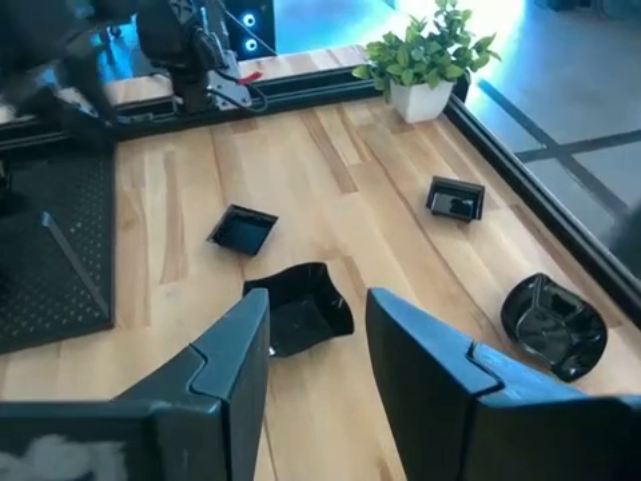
The camera sees the crumpled plate located at (298, 310) at a depth of four hundred thirty-one millimetres.
In camera coordinates, pixel (315, 372) has a depth of three hundred ninety-two millimetres.
Pixel (95, 330) sits four hundred nine millimetres from the camera.
Depth-wise, of pixel (204, 76) and pixel (27, 99), the nearer is pixel (27, 99).
In the real scene, pixel (95, 330) and the crumpled plate located at (298, 310) are separated by two hundred millimetres, point to point.
The distance from the camera to pixel (190, 154) comes out to five hundred ninety-nine millimetres.
